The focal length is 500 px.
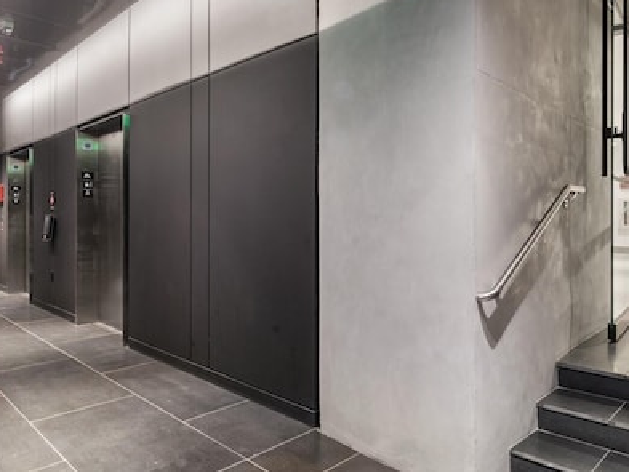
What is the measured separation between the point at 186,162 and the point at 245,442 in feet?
8.45

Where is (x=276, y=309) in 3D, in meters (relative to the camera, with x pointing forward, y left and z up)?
(3.82, 0.29, -0.55)

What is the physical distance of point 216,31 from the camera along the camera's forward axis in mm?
4297

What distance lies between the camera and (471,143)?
2564mm

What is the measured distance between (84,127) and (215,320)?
388cm

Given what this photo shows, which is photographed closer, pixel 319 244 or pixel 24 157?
pixel 319 244

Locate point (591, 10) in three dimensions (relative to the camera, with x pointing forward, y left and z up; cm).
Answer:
(397, -231, 188)

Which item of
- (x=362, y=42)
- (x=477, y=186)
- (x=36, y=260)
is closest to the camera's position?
(x=477, y=186)

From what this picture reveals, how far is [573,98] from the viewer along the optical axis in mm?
3660

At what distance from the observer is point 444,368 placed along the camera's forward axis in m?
2.74

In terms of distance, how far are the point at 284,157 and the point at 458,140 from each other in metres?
1.48

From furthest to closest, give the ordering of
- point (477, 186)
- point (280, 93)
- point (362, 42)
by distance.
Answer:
point (280, 93) → point (362, 42) → point (477, 186)

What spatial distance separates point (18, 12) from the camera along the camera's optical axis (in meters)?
4.82

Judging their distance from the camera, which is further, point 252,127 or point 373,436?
point 252,127

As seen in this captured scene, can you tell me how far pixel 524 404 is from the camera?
3063mm

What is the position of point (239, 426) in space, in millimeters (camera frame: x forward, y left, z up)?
(3607, 525, -1324)

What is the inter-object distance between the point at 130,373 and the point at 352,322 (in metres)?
2.66

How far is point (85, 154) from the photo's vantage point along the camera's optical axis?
6853mm

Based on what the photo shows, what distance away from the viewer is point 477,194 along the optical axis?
2.59 metres

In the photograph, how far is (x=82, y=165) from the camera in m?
6.83

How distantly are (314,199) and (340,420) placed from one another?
148 cm

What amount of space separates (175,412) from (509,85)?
3.28 meters

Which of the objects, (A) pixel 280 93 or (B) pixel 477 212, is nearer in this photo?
(B) pixel 477 212
